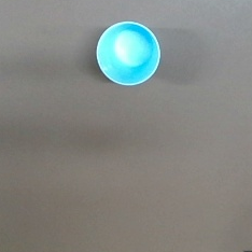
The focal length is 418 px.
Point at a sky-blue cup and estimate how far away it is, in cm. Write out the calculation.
Location: (127, 54)
Endpoints: (128, 22), (128, 85)
Apparent span = 85 − 22 = 63 px
Real span ≈ 8.4 cm
Distance from the camera = focal length × real span / apparent span = 418 × 8.4 / 63 = 55.7 cm
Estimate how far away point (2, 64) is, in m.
0.596
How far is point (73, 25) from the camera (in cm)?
58.0
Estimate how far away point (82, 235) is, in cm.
65.3
